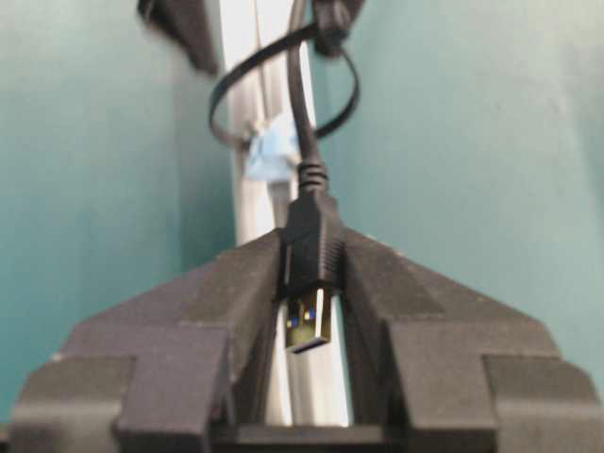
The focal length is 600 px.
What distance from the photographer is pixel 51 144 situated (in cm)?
22.8

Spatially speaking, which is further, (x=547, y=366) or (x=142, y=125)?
(x=142, y=125)

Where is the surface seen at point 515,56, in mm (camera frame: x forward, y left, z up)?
(254, -95, 71)

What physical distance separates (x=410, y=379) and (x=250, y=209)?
133 millimetres

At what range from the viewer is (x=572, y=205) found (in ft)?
0.78

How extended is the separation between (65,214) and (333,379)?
0.12 metres

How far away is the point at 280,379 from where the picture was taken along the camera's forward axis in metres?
0.19

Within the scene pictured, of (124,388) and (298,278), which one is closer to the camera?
(124,388)

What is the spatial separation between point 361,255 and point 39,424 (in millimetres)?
73

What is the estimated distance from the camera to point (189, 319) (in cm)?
8.4

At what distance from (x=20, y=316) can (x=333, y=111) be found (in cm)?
14.0

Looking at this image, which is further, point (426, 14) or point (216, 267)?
point (426, 14)

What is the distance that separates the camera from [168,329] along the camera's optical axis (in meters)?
0.08

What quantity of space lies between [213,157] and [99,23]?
7.5 centimetres

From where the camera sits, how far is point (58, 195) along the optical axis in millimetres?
223

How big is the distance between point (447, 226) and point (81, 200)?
0.14m

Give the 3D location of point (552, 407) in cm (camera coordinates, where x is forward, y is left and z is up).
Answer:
(6.6, -2.9, -2.1)

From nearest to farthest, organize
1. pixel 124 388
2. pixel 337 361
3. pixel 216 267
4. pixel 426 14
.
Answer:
pixel 124 388 → pixel 216 267 → pixel 337 361 → pixel 426 14

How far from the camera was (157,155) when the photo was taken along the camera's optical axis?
0.23m

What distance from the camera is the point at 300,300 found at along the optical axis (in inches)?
5.38

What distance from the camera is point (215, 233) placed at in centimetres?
22.3

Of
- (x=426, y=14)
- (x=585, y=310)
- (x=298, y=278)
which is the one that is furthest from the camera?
(x=426, y=14)

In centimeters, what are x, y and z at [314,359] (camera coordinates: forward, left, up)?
(18.7, -0.7, -4.2)
